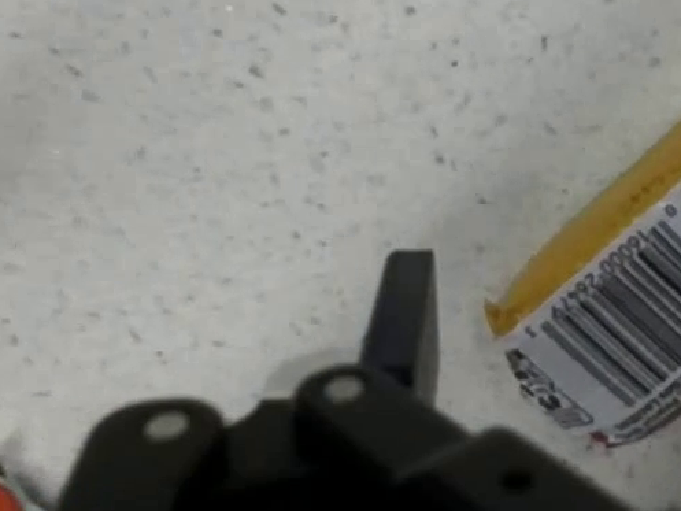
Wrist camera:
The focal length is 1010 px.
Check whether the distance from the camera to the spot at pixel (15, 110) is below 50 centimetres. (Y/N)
Y.
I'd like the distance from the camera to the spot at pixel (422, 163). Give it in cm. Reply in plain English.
Seen from the camera, the spot at pixel (422, 163) lies at a depth of 20.9 centimetres.
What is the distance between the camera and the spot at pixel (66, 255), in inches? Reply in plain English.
Measured from the camera, the spot at pixel (66, 255) is 9.1 inches away.
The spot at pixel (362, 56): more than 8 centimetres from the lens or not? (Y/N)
Y.
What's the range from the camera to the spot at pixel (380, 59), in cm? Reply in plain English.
The spot at pixel (380, 59) has a depth from the camera of 20.1 centimetres.
